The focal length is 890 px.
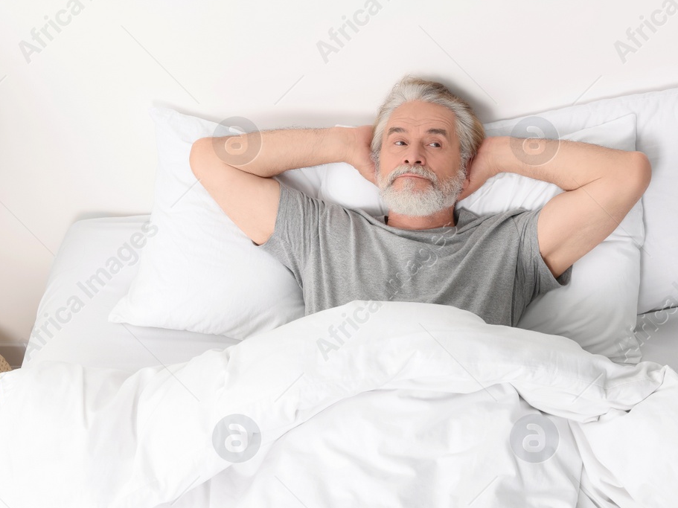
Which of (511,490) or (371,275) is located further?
(371,275)

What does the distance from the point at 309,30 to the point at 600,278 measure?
77 centimetres

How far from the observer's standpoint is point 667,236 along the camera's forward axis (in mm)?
1817

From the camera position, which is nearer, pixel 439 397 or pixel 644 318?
pixel 439 397

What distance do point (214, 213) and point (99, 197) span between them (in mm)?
414

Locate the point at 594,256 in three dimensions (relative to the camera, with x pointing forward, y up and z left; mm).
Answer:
(1768, -4, -513)

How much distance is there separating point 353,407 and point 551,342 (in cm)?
34

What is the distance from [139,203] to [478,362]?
1.10 m

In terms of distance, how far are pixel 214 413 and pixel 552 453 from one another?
0.54 m

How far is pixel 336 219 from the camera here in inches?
72.6

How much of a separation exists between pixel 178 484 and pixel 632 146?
1.10 m

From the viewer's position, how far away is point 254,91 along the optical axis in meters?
1.95

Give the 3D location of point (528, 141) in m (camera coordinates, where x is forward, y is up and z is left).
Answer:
(1.79, 0.23, -0.38)

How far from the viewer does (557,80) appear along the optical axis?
6.07 feet

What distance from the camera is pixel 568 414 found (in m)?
1.40

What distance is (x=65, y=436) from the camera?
1446mm

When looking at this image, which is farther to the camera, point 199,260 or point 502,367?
point 199,260

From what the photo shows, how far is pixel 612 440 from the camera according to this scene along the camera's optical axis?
53.6 inches

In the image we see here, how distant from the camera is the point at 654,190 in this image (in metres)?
1.82

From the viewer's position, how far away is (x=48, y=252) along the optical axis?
7.49ft

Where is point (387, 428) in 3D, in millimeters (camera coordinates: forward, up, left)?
(1376, -271, -75)
